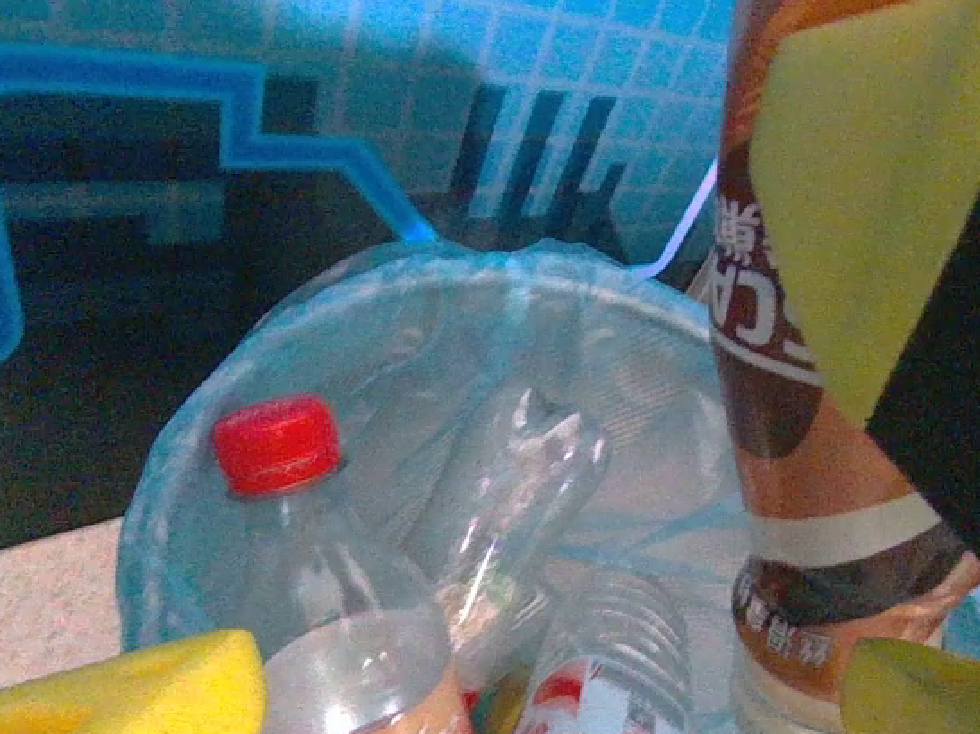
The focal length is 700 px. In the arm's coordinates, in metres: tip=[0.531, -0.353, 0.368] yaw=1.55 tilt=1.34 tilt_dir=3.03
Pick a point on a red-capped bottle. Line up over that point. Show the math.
Red-capped bottle: pixel (326, 597)
Going straight down, the gripper lands at: (550, 672)
Error right in the picture ≈ -0.030 m
Error up in the picture ≈ 0.056 m
Picture right, in the arm's axes = (cos(yaw), sin(yaw)) = (cos(1.55), sin(1.55)) = (0.021, 1.000)
Picture up, in the arm's axes = (-sin(yaw), cos(yaw)) = (-1.000, 0.021)
Move = error right * picture right + error up * picture up = -0.030 * (0.021, 1.000) + 0.056 * (-1.000, 0.021) = (-0.057, -0.029) m
Target = tip + move = (0.531, -0.353) + (-0.057, -0.029) = (0.474, -0.382) m
Length of the move = sqrt((-0.057)^2 + (-0.029)^2) = 0.064 m
Already lined up (within 0.02 m)? 0.064 >= 0.02, so no
